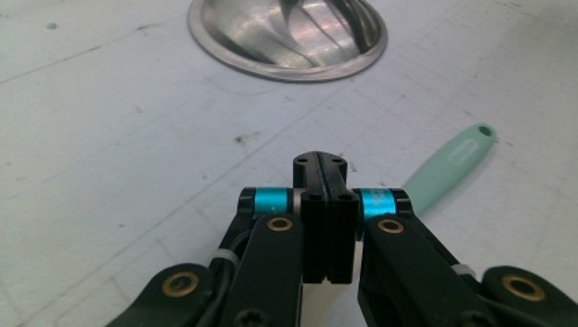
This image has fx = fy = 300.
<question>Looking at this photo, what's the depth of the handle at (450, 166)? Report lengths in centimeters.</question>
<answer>The camera is 15.2 centimeters from the handle at (450, 166).</answer>
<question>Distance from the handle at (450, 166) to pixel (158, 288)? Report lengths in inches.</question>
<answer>Estimated: 5.8 inches.</answer>
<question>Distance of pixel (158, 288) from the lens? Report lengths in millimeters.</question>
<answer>It's roughly 53 millimeters from the lens.</answer>
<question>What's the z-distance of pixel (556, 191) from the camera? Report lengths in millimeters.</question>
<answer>I'd say 156 millimeters.</answer>
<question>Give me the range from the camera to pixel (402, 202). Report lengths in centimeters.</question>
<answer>It's roughly 8.1 centimeters from the lens.</answer>
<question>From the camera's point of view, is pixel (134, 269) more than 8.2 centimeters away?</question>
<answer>yes</answer>
